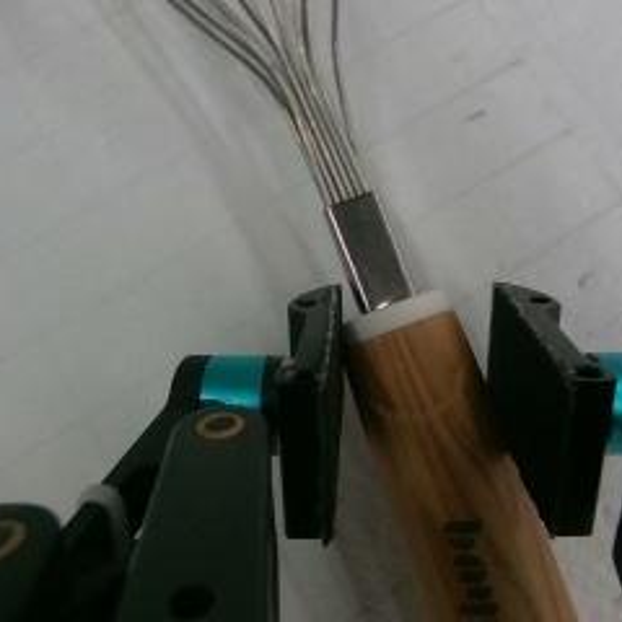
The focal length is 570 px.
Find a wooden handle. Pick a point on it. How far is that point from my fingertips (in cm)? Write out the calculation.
Where the fingertips would meet: pixel (404, 343), depth ≈ 11.2 cm
Wooden handle: pixel (472, 527), depth ≈ 8.2 cm
Ahead = object depth - fingertip depth = 8.2 - 11.2 = -3.0 cm
Right of the fingertips ≈ 0.8 cm
Down from the fingertips ≈ 2.5 cm
Distance = √(ahead² + right² + down²) = √((-3.0)² + 0.8² + 2.5²) = 4.0 cm
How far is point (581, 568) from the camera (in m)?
0.099
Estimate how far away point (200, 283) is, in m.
0.117
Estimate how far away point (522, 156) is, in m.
0.120
